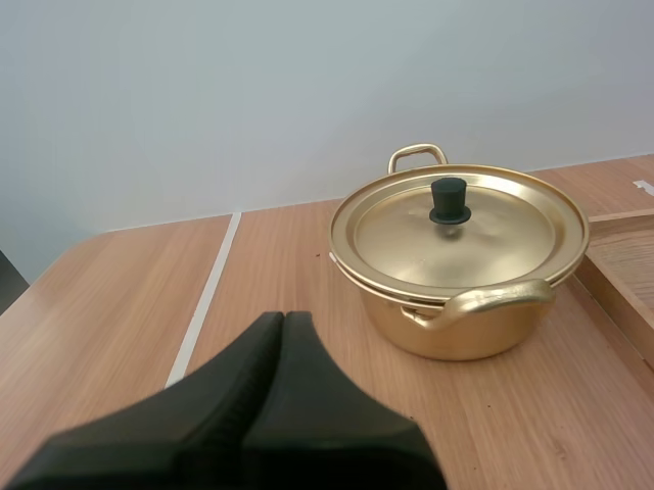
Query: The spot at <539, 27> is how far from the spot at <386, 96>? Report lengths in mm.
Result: about 161 millimeters
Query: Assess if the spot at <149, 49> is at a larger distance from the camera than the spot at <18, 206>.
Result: no
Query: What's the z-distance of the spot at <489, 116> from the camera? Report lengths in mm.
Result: about 438 millimeters
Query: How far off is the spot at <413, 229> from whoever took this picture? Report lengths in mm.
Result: about 274 millimeters
